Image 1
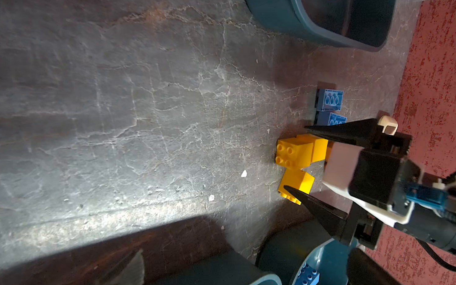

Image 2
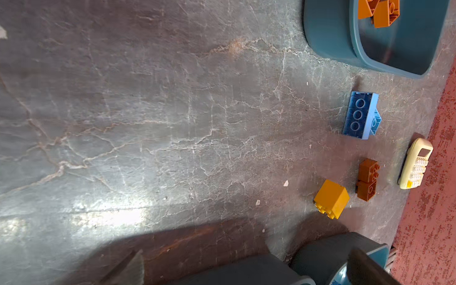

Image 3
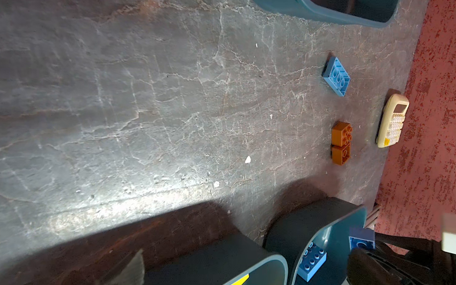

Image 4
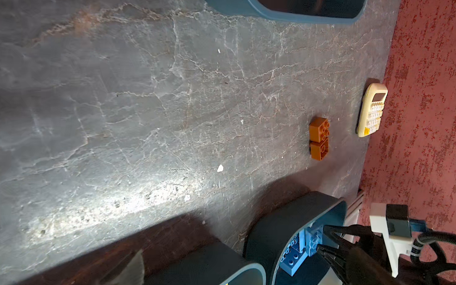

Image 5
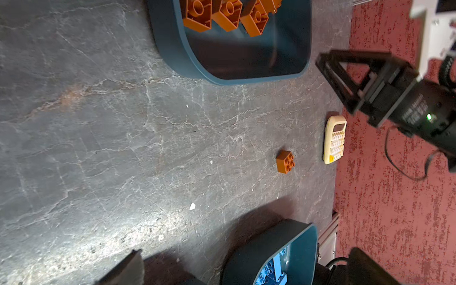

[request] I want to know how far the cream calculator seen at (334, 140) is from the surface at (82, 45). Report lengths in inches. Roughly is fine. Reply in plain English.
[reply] Straight-line distance, the cream calculator seen at (334, 140) to the surface at (82, 45): 23 inches.
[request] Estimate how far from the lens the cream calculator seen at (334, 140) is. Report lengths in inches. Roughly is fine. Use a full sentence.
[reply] The cream calculator seen at (334, 140) sits 23 inches from the camera.
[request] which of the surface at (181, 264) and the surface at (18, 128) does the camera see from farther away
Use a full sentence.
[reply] Of the surface at (181, 264) and the surface at (18, 128), the one with the larger depth is the surface at (181, 264).
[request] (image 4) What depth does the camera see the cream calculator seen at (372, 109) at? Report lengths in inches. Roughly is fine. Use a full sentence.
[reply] The estimated depth of the cream calculator seen at (372, 109) from the camera is 20 inches.
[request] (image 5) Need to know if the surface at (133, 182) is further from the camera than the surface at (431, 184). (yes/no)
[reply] No.
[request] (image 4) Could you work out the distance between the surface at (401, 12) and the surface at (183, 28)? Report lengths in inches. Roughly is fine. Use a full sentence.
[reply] Measured in 3D, the distance from the surface at (401, 12) to the surface at (183, 28) is 29 inches.
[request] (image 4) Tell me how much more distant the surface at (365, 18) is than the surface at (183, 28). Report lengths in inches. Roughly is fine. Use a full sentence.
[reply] The additional distance from the camera to the surface at (365, 18), beyond the surface at (183, 28), is 9 inches.
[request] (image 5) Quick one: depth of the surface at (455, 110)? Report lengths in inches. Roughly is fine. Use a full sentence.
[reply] The distance from the camera to the surface at (455, 110) comes out to 8 inches.
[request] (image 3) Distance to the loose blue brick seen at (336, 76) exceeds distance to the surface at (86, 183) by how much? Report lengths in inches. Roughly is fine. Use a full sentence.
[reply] With the surface at (86, 183) set to zero depth, the loose blue brick seen at (336, 76) sits at 6 inches.
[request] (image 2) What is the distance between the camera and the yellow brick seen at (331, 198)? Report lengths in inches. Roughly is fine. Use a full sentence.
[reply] The picture puts the yellow brick seen at (331, 198) at a depth of 12 inches.
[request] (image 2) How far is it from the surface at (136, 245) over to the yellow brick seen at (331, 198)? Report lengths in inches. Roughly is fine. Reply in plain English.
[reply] Straight-line distance, the surface at (136, 245) to the yellow brick seen at (331, 198): 10 inches.
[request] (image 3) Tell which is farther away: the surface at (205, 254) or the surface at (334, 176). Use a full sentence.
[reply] Measured from the camera, the farther of the surface at (205, 254) and the surface at (334, 176) is the surface at (334, 176).
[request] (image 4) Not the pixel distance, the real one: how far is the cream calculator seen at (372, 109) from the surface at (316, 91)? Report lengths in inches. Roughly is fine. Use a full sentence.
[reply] The Euclidean distance from the cream calculator seen at (372, 109) to the surface at (316, 91) measures 10 inches.
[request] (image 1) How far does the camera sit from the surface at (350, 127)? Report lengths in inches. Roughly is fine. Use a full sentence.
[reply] The surface at (350, 127) has a depth from the camera of 8 inches.
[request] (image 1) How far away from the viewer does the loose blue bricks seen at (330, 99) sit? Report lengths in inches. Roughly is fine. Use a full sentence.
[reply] Looking through the camera, the loose blue bricks seen at (330, 99) are about 13 inches away.
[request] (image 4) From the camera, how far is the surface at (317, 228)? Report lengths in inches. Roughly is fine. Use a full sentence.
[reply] The picture puts the surface at (317, 228) at a depth of 16 inches.
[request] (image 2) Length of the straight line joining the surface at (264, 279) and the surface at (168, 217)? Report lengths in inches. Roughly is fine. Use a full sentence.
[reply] The vector from the surface at (264, 279) to the surface at (168, 217) has a length of 4 inches.
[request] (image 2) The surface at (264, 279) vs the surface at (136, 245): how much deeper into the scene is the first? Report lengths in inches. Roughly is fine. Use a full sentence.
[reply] Seen from the camera, the surface at (264, 279) lies further off than the surface at (136, 245) by about 1 inch.
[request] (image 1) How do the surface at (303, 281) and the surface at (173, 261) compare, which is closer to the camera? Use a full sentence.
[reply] Depth-wise, of the surface at (303, 281) and the surface at (173, 261), the nearer is the surface at (173, 261).
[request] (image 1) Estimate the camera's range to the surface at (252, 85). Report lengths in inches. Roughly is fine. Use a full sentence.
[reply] The scene depth at the surface at (252, 85) is 9 inches.
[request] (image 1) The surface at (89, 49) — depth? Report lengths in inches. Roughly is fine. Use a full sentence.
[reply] From the lens, the surface at (89, 49) is about 5 inches away.
